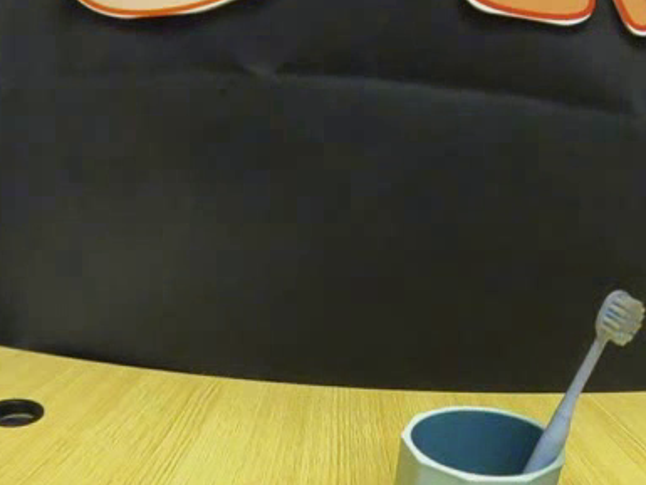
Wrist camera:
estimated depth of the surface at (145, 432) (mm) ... 381
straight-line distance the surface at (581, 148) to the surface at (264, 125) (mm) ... 291
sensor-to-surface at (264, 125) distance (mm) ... 474
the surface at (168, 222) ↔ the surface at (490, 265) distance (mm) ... 307
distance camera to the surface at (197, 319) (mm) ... 512
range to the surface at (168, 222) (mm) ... 498
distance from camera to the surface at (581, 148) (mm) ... 446
